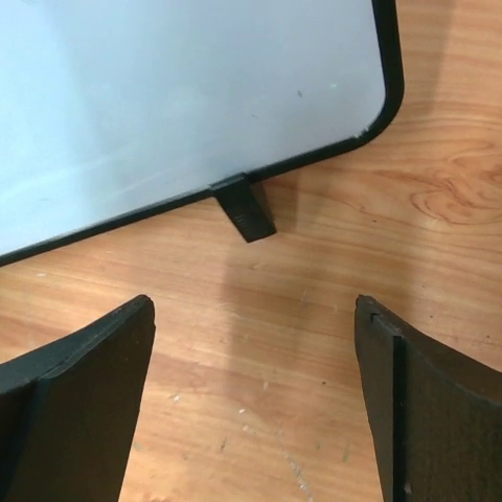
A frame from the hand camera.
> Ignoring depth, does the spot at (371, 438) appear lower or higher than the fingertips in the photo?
Lower
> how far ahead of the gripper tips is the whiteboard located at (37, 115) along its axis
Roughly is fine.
3 centimetres
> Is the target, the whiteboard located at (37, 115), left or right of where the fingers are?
Left
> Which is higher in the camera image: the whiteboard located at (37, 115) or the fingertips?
The whiteboard located at (37, 115)
